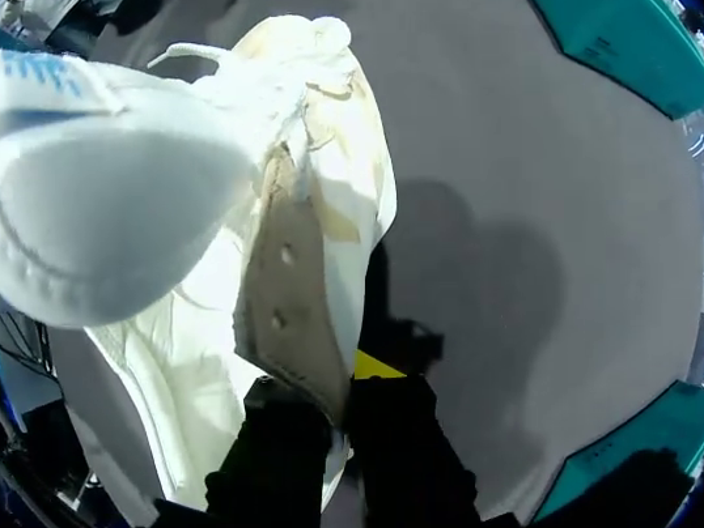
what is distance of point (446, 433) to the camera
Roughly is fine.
Roughly 17 cm.
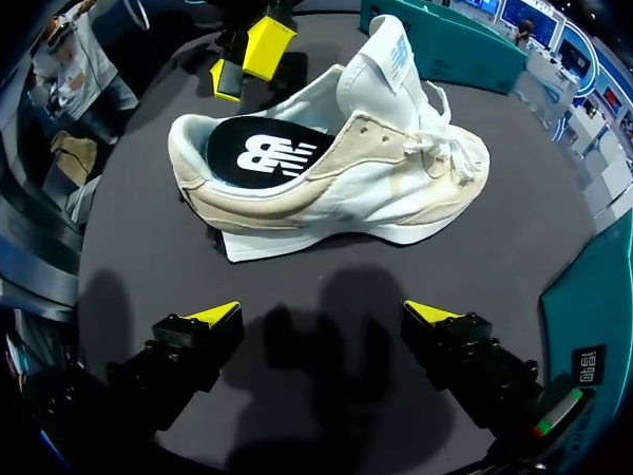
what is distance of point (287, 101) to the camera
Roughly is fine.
Roughly 14 cm.
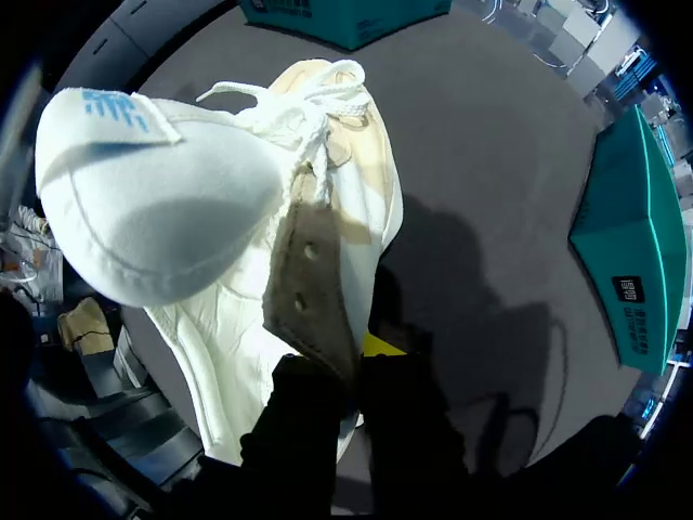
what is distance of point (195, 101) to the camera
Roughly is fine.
Roughly 28 cm.
